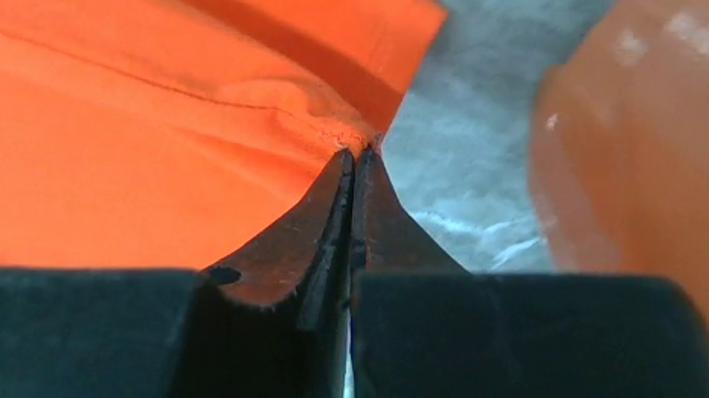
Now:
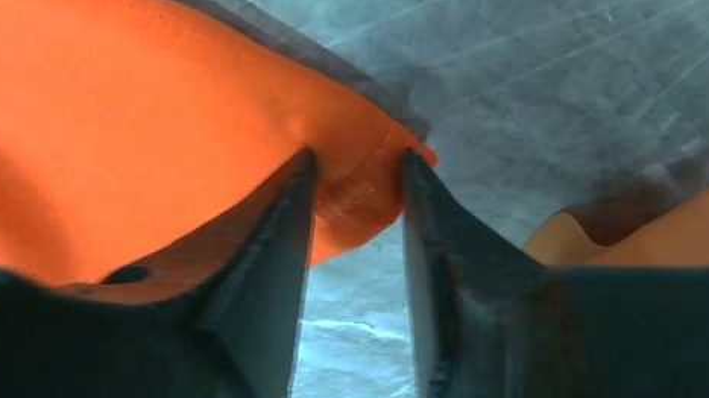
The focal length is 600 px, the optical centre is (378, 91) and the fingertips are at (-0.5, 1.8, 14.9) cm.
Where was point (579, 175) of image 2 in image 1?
[567, 29]
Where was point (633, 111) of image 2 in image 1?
out of view
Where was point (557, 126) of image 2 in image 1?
out of view
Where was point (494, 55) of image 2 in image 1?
out of view
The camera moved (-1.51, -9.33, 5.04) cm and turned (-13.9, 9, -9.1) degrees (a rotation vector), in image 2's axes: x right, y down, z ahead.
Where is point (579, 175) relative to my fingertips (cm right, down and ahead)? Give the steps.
Match in image 1: (567, 29)
Lens distortion: small
Without the rotation = (567, 29) rotated by (13.9, -9, 9.1) degrees = (493, -95)
Disparity in y = -95 - 175 = -270 px
Pixels from centre = -95 - 91 = -186 px
Depth = (focal length * move down - pixels from centre * move ahead) / disparity = (600 * (-9.33) - (-186) * 5.04) / (-270) = (-5598 - (-937.44)) / (-270) = -4660.56 / (-270) = 17.3 cm
Right of the camera = (x - centre x) * depth / focal length = (579 - 378) * 17.3 / 600 = 5.8 cm
Down from the camera = (y - centre y) * depth / focal length = (175 - 91) * 17.3 / 600 = 2.4 cm
From the fingertips = (right, down, depth) - fingertips = (5.8, 2.4, 17.3) - (-0.5, 1.8, 14.9) = (6.3, 0.6, 2.4) cm
Would the fingertips close on that exact spot? no
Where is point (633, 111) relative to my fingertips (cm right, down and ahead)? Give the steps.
Match in image 1: out of view, so can't triangulate
Depth by eye ≈ 15.8 cm
Right of the camera = (x - centre x) * depth / focal length = (633 - 378) * 15.8 / 600 = 6.7 cm
Down from the camera = (y - centre y) * depth / focal length = (111 - 91) * 15.8 / 600 = 0.5 cm
From the fingertips = (right, down, depth) - fingertips = (6.7, 0.5, 15.8) - (-0.5, 1.8, 14.9) = (7.2, -1.3, 0.9) cm
Would the fingertips close on that exact spot? no
